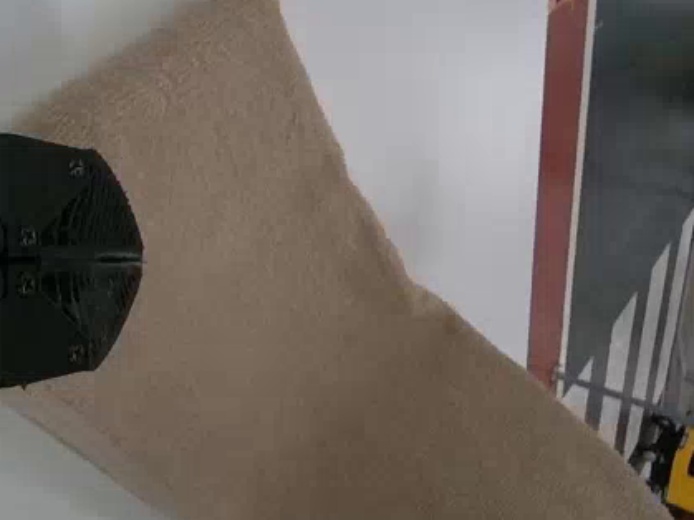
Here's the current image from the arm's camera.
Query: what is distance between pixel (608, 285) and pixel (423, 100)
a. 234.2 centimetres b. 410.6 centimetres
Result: b. 410.6 centimetres
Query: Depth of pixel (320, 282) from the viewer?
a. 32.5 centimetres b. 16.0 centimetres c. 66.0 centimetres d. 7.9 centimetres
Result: a. 32.5 centimetres
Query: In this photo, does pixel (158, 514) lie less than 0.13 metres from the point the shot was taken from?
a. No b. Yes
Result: a. No
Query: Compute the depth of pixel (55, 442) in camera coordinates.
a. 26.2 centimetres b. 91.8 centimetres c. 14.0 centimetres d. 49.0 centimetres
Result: a. 26.2 centimetres
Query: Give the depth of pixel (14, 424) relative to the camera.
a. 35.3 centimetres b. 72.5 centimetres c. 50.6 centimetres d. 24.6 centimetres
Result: d. 24.6 centimetres
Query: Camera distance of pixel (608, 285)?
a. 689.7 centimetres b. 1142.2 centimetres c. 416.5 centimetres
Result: c. 416.5 centimetres
